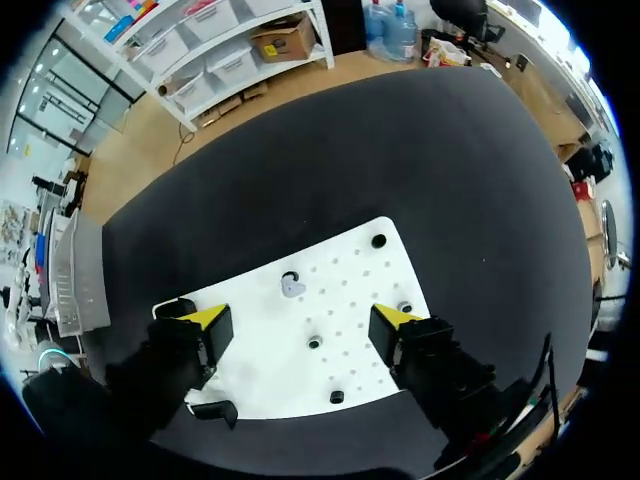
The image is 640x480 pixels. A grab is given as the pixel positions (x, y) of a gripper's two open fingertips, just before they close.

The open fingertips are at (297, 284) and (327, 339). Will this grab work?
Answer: No

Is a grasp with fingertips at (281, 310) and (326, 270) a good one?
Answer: Yes

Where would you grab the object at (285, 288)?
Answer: [[291, 317], [303, 253]]

